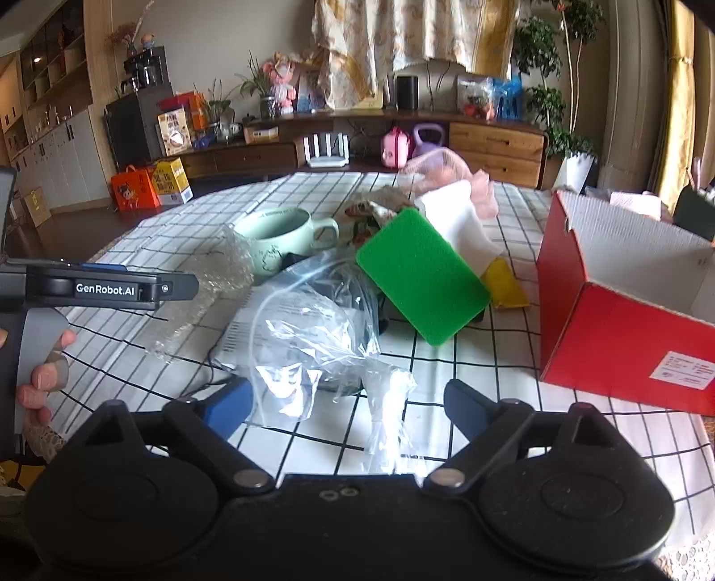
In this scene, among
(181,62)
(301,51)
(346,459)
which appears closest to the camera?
(346,459)

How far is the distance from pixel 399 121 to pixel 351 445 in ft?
5.934

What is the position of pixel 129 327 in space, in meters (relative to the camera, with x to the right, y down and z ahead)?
(-0.272, 0.028, 0.343)

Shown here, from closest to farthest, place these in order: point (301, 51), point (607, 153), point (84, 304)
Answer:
point (84, 304)
point (607, 153)
point (301, 51)

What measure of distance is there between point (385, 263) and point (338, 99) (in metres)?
1.829

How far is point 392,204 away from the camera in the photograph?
47.5cm

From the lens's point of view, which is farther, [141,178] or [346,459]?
[141,178]

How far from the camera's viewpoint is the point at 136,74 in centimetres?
169.0

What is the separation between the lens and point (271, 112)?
1754 millimetres

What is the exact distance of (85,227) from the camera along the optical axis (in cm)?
209.1

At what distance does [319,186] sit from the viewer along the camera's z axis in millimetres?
638

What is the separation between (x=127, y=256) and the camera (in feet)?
1.594

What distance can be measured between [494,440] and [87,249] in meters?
2.535

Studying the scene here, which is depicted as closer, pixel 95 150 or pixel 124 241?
pixel 124 241

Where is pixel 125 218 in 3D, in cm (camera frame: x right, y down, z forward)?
(-169.1, -64.1, 201.8)

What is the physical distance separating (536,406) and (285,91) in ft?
7.052

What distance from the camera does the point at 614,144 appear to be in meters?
1.182

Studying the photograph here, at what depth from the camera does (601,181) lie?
4.501 feet

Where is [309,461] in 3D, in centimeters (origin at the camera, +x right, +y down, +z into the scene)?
(-3.0, 11.3, 21.9)

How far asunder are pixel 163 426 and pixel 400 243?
0.236 m

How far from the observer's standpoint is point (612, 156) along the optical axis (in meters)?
1.223

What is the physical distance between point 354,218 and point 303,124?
5.386 feet

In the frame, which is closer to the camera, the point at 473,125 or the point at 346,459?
the point at 346,459
